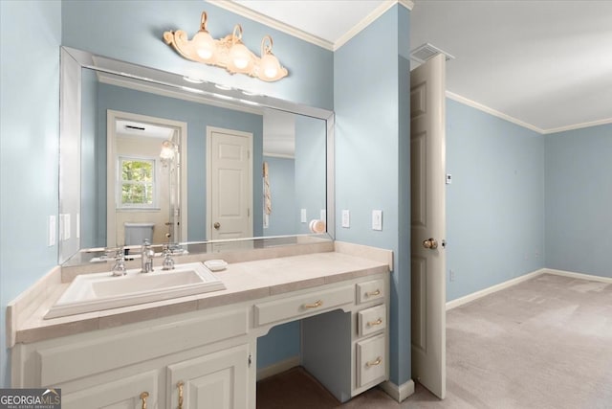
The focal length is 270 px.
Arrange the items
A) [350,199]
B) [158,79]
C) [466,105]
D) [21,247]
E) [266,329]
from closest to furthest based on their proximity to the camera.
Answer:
[21,247] < [266,329] < [158,79] < [350,199] < [466,105]

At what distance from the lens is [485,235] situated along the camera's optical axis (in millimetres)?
3598

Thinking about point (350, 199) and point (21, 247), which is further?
point (350, 199)

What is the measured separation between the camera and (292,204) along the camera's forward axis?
6.77ft

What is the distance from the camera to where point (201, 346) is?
1.07m

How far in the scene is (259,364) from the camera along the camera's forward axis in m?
1.89

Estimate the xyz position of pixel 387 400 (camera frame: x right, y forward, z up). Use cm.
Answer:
(50, 165, -120)

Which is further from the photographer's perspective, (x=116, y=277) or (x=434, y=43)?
(x=434, y=43)

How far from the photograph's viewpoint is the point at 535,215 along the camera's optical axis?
4.59 meters

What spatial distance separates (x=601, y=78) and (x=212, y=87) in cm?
385

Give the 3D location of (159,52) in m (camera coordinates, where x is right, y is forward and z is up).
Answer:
(-0.81, 1.49, 0.84)

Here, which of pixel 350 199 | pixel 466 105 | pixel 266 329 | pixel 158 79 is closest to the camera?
pixel 266 329

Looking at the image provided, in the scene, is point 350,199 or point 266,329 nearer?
point 266,329

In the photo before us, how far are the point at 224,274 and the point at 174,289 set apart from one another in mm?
384

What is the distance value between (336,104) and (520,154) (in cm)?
382

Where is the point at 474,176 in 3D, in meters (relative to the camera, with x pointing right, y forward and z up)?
(2.17, 3.46, 0.36)

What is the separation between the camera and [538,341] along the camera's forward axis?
2.39 m

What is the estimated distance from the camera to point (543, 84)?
295 centimetres

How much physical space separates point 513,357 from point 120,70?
332cm

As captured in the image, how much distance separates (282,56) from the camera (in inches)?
74.6

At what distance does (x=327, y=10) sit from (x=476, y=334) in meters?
2.98

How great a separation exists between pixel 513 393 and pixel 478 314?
54.2 inches

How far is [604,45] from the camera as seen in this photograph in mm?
2211
